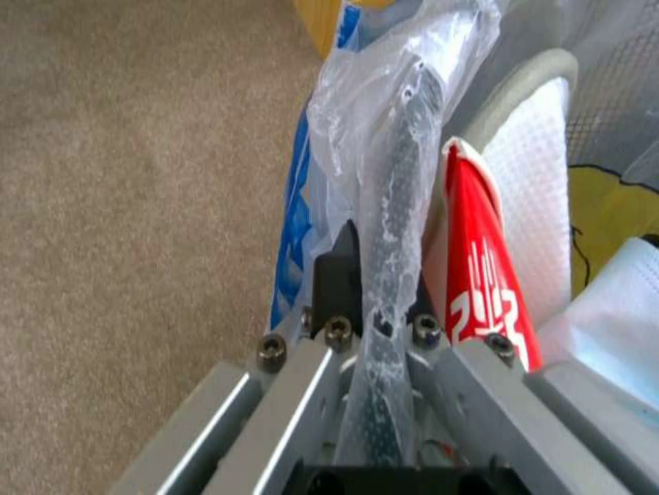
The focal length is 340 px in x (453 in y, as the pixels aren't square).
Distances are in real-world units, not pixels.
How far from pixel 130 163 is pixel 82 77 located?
0.134m

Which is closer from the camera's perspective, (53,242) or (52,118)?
(53,242)

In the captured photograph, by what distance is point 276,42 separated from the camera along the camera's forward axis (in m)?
0.549

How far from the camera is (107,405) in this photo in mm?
329

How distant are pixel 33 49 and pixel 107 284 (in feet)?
0.994

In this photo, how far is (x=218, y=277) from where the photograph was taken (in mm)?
398

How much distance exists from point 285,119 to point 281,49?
0.365ft

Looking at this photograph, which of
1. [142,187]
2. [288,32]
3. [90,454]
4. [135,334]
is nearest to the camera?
[90,454]

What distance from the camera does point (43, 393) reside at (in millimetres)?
322

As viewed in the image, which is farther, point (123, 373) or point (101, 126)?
point (101, 126)

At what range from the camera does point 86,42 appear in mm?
482

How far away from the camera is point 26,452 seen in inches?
11.97

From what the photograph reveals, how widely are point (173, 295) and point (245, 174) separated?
15.0cm

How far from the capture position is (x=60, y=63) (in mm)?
461

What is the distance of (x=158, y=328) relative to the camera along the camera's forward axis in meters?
0.365

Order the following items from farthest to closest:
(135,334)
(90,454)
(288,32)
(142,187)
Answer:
(288,32) → (142,187) → (135,334) → (90,454)

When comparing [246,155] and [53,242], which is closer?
[53,242]

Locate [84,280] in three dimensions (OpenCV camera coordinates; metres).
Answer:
(-0.272, 0.026, 0.366)

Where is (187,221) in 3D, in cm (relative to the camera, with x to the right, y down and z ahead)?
(-17.7, -2.5, 41.5)

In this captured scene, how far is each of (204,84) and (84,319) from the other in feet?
0.939

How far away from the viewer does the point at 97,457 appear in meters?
0.313

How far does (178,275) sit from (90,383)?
0.116m

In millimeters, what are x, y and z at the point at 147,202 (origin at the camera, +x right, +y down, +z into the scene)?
(-227, -43, 413)
